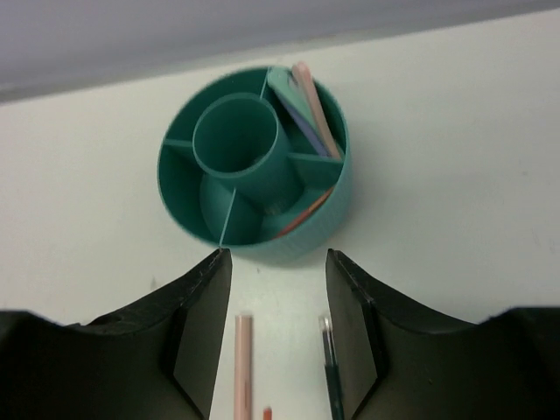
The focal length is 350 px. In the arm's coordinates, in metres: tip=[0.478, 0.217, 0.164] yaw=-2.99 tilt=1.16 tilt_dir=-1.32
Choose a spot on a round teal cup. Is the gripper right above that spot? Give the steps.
Round teal cup: at (248, 177)
Spot straight below the gripper: (322, 285)
Gap right in the picture ≈ -0.037 m
Gap up in the picture ≈ 0.066 m
Picture right, in the arm's axes = (cos(yaw), sin(yaw)) = (cos(-2.99), sin(-2.99)) = (-0.989, -0.151)
Picture up, in the arm's axes = (-sin(yaw), cos(yaw)) = (0.151, -0.989)
Move = gap right * picture right + gap up * picture up = -0.037 * (-0.989, -0.151) + 0.066 * (0.151, -0.989) = (0.047, -0.060) m
Target = tip + move = (0.478, 0.217) + (0.047, -0.060) = (0.525, 0.157) m
Distance to move = sqrt(0.047^2 + (-0.060)^2) = 0.076 m
Lined up (within 0.02 m)? 0.076 >= 0.02, so no
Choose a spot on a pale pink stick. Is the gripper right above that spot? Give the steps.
Pale pink stick: at (243, 321)
Spot straight below the gripper: (322, 285)
Gap right in the picture ≈ -0.071 m
Gap up in the picture ≈ -0.031 m
Picture right, in the arm's axes = (cos(yaw), sin(yaw)) = (cos(-2.99), sin(-2.99)) = (-0.989, -0.151)
Picture up, in the arm's axes = (-sin(yaw), cos(yaw)) = (0.151, -0.989)
Move = gap right * picture right + gap up * picture up = -0.071 * (-0.989, -0.151) + (-0.031) * (0.151, -0.989) = (0.066, 0.041) m
Target = tip + move = (0.478, 0.217) + (0.066, 0.041) = (0.544, 0.258) m
Distance to move = sqrt(0.066^2 + 0.041^2) = 0.078 m
Lined up (within 0.02 m)? 0.078 >= 0.02, so no
